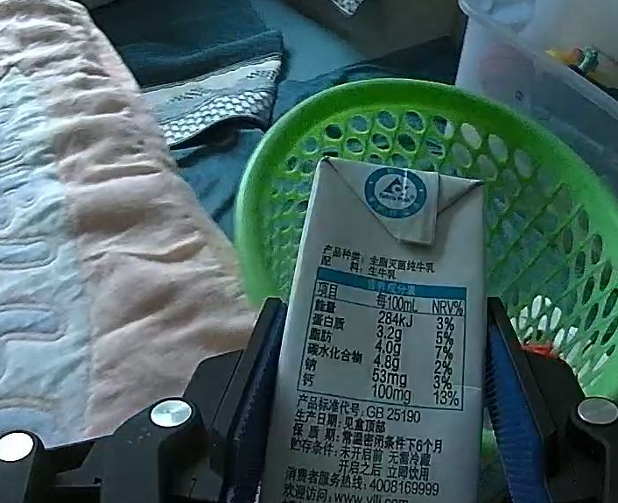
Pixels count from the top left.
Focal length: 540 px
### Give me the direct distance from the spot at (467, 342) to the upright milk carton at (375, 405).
That's roughly 22mm.

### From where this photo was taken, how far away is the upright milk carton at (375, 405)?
I'd estimate 97mm.

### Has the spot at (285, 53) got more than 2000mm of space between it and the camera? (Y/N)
N

